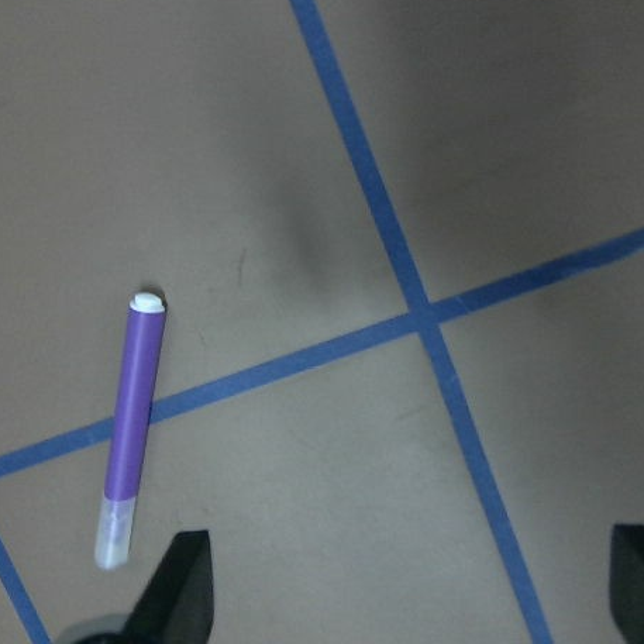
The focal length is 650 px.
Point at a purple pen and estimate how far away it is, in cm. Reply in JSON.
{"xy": [147, 309], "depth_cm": 29.3}
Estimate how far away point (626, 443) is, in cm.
30.4
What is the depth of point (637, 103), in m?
0.278
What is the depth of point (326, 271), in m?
0.296
